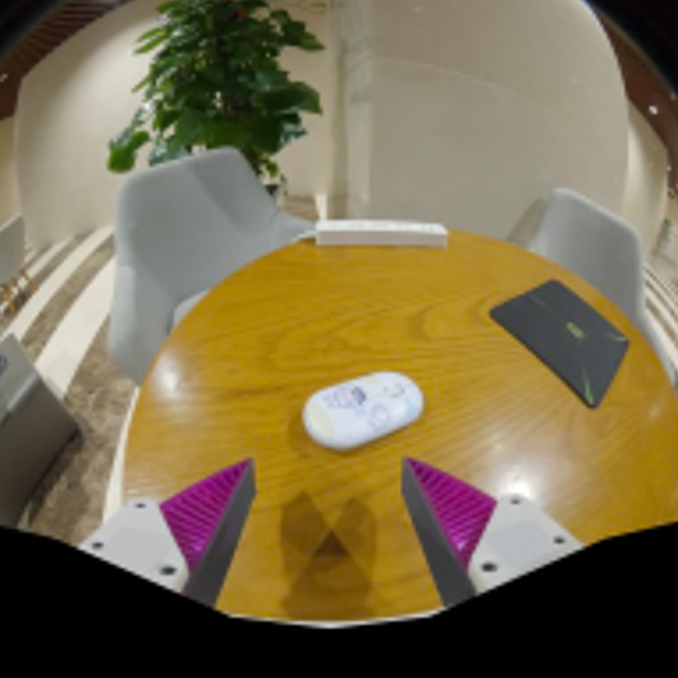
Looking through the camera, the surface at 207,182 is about 883 millimeters away.
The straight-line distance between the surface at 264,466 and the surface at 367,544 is 100 millimeters.
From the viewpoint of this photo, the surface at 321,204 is 2967 millimeters away.
